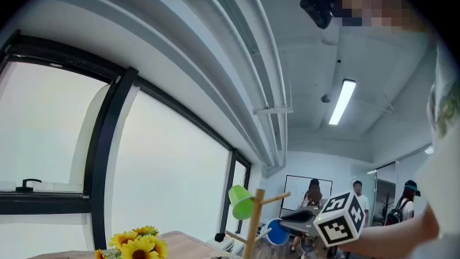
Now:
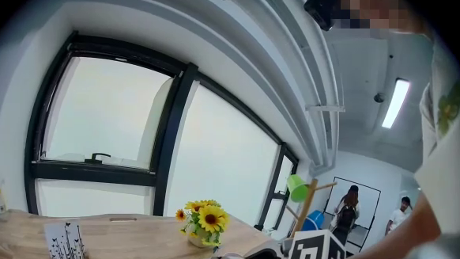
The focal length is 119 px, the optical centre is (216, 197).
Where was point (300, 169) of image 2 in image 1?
[253, 172]
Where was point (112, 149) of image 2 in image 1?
[43, 172]
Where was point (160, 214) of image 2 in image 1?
[102, 245]
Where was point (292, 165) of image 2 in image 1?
[245, 170]
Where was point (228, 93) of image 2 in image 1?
[171, 100]
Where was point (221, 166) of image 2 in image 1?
[169, 179]
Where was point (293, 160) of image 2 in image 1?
[246, 164]
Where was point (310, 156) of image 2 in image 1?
[261, 159]
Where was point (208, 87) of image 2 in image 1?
[149, 93]
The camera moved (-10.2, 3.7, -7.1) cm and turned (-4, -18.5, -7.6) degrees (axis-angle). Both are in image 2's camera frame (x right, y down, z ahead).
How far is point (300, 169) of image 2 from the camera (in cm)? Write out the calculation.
Same point in image 1: (253, 172)
Lens distortion: too large to triangulate
Estimated depth ~ 219.0 cm
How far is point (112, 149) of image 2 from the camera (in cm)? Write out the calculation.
Same point in image 1: (43, 172)
Lens distortion: too large to triangulate
Estimated depth ~ 60.1 cm
